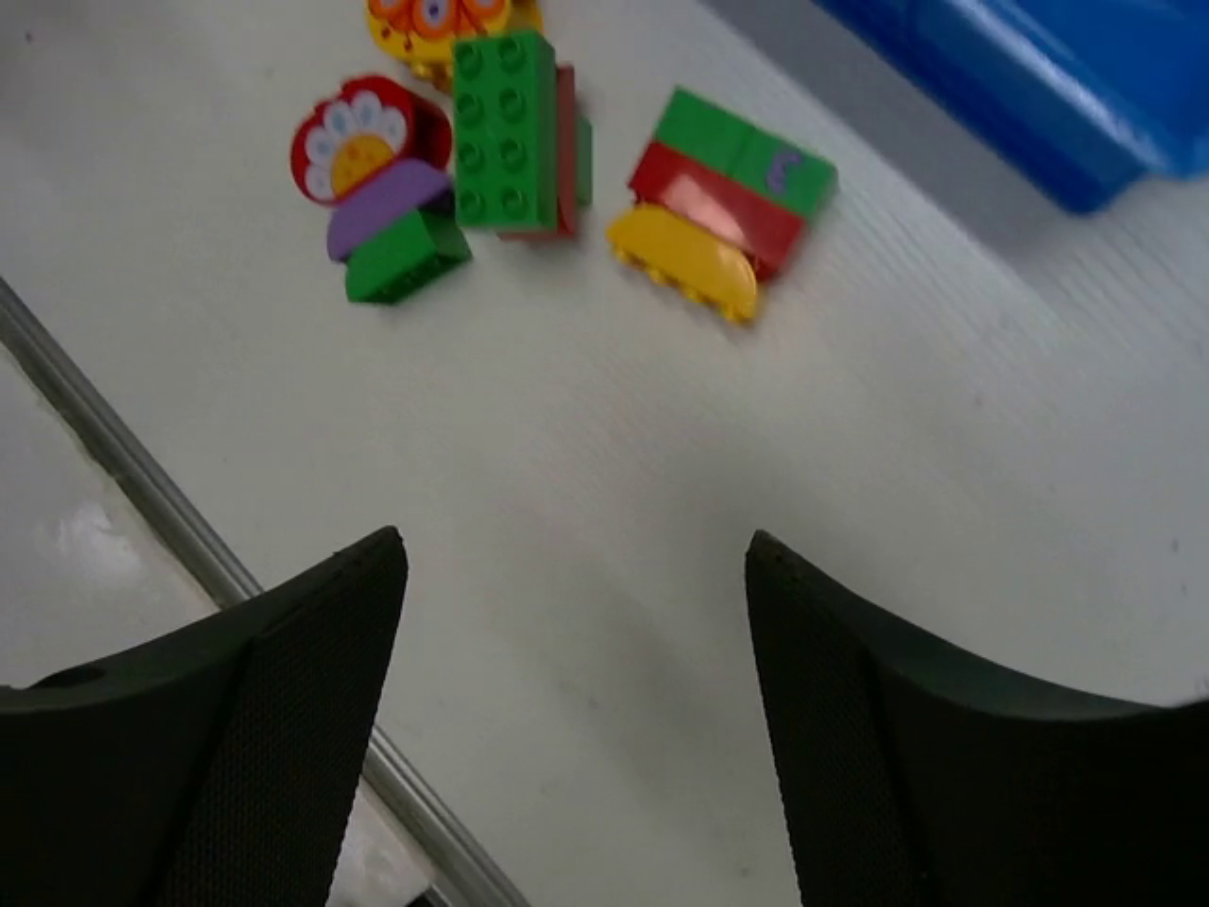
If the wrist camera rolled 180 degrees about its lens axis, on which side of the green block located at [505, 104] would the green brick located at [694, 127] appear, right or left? left
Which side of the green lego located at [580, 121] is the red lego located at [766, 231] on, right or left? right
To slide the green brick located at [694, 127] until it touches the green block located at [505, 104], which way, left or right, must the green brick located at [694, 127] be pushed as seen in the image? left
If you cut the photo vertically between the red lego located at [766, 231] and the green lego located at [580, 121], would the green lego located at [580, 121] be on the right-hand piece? no
